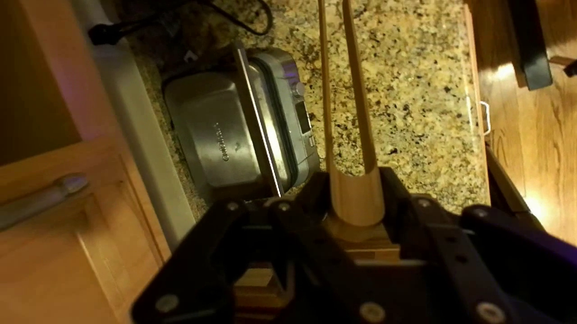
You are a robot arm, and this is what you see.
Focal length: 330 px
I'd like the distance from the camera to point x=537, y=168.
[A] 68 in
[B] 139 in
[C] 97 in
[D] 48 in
A
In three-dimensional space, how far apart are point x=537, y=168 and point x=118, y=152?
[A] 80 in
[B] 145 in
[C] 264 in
A
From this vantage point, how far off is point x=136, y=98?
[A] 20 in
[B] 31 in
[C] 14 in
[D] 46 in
B
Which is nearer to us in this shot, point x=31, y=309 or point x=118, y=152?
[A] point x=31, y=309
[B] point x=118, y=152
A
